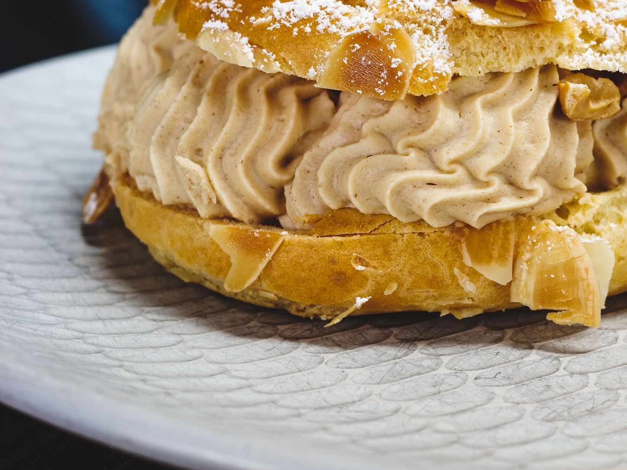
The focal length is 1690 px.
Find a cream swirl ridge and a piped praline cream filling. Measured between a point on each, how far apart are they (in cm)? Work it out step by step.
Cream swirl ridge: at (446, 154), depth ≈ 24.3 cm
Piped praline cream filling: at (402, 139), depth ≈ 24.3 cm
Difference across the image ≈ 0.7 cm
Depth difference = 24.3 - 24.3 = 0.0 cm
Total distance = sqrt(difference across the image^2 + depth difference^2) = sqrt(0.7^2 + 0.0^2) = 0.7 cm
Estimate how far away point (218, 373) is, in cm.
23.3
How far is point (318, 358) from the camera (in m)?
0.240
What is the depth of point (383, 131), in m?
0.245
